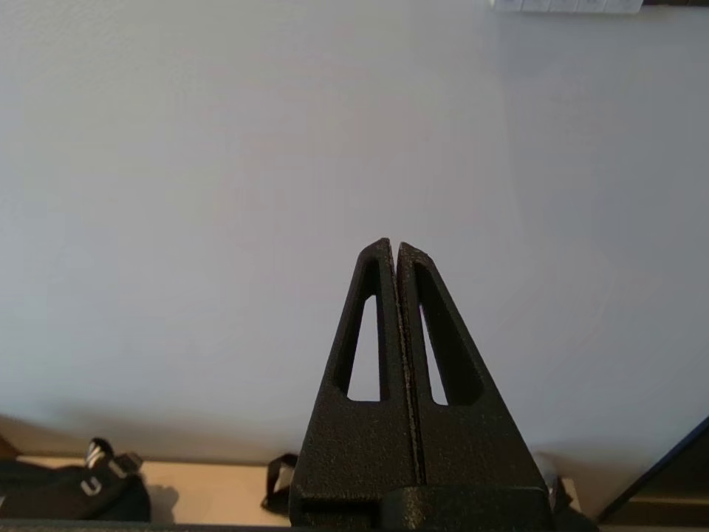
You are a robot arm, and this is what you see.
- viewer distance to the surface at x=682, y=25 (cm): 30.1
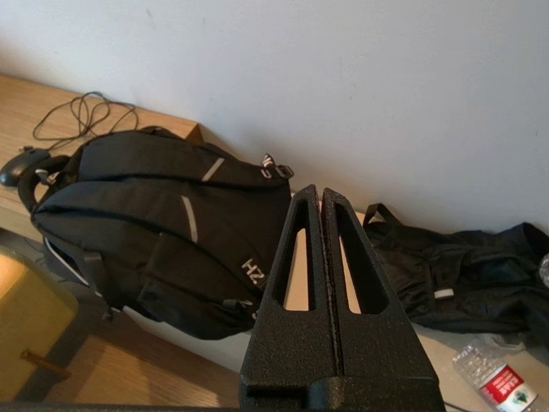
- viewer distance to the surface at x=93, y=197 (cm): 60.7
